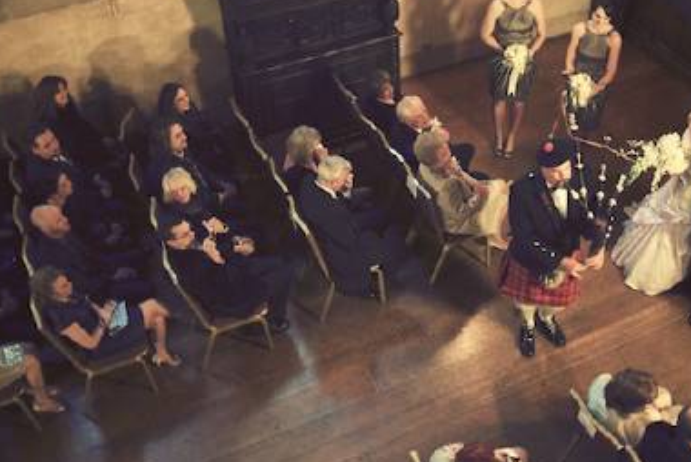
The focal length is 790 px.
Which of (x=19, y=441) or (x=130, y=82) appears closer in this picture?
(x=19, y=441)

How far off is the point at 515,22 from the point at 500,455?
12.9 ft

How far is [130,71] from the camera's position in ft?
23.8

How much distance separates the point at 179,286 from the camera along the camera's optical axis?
17.3 feet

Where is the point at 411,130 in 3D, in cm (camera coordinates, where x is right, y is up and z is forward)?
(53, 80, 622)

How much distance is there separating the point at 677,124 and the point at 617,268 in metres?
2.20

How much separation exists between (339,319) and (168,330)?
1.27m

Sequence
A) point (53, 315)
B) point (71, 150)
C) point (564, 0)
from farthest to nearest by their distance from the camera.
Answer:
point (564, 0) → point (71, 150) → point (53, 315)

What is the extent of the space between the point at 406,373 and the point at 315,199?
1.39 metres

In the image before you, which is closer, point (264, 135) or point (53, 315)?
point (53, 315)

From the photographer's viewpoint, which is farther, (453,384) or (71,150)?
(71,150)

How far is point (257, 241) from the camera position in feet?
21.0

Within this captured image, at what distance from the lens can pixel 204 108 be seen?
7.82 meters

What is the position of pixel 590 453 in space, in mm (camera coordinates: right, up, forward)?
(1583, -1434, 5084)

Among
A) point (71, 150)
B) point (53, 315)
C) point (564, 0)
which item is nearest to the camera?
point (53, 315)

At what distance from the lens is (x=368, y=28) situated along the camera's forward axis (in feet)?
23.3

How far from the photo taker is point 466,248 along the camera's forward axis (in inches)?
253

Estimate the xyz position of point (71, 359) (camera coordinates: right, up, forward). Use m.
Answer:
(-1.71, -0.80, 5.11)

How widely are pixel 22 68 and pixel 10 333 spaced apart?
8.59 feet

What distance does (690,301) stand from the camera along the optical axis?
19.4 feet

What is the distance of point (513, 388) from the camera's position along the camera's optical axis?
17.9 ft

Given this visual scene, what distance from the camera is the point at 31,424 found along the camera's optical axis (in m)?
5.47

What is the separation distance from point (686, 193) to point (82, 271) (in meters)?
4.26
